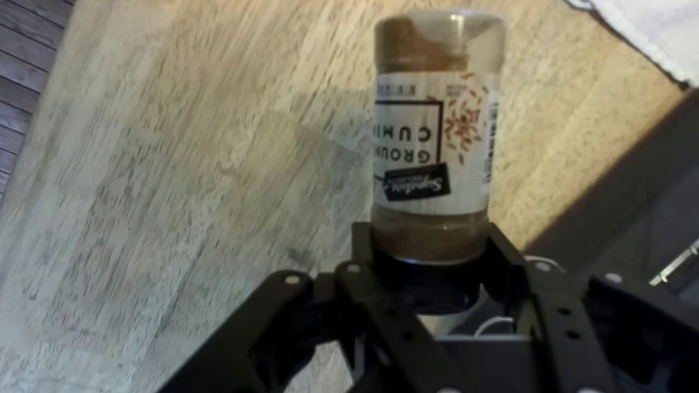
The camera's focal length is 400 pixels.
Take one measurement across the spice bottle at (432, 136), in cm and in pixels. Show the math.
True size ≈ 4.1 cm
Endpoints: (373, 135), (494, 138)
Apparent size = sqrt((494 - 373)^2 + (138 - 135)^2) = 121 px
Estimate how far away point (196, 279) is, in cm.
27.4
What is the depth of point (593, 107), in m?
0.29
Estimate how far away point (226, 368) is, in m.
0.09
